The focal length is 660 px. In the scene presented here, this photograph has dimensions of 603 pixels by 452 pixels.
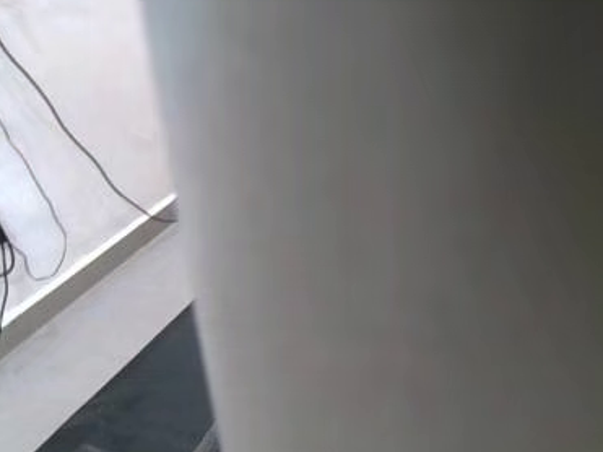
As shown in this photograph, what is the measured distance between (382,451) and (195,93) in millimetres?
32

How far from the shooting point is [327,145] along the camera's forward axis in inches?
1.84

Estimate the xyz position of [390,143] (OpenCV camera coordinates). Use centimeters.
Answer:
(0.6, -0.6, 4.5)

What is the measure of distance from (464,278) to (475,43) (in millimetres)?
16

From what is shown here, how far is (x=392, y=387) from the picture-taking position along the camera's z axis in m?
0.050

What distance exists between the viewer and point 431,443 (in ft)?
0.166

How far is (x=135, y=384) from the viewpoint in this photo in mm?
322

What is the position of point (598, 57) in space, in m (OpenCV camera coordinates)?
(0.019, -0.011, 0.040)

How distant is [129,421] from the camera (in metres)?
0.299

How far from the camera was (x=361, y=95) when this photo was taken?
4.5 cm

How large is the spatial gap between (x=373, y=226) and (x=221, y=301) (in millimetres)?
16

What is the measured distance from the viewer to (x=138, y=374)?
1.074 feet

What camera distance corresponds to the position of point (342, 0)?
0.044m

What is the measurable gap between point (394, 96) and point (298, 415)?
2.8 centimetres

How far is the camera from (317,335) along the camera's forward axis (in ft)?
0.168

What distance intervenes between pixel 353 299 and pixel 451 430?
0.51 inches

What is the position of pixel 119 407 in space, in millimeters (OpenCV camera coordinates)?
(-83, 84, 308)
